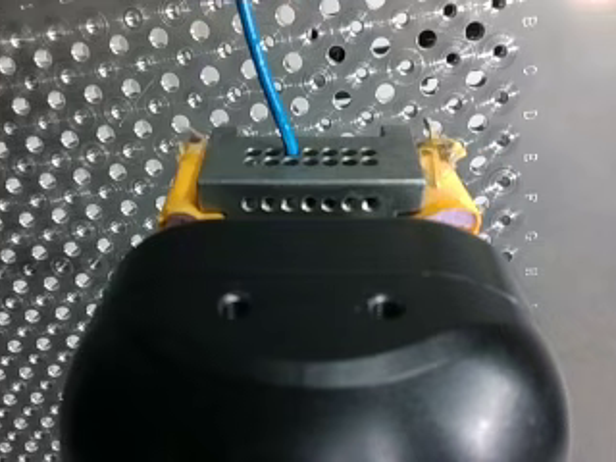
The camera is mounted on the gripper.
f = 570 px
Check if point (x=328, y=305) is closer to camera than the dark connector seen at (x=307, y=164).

yes

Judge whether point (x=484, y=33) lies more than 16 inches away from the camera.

no

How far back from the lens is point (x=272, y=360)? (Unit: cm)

6.9 centimeters

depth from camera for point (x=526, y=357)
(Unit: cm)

7.7 centimeters

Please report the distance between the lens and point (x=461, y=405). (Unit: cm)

7.0 centimeters

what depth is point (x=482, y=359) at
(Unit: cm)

7.3 centimeters

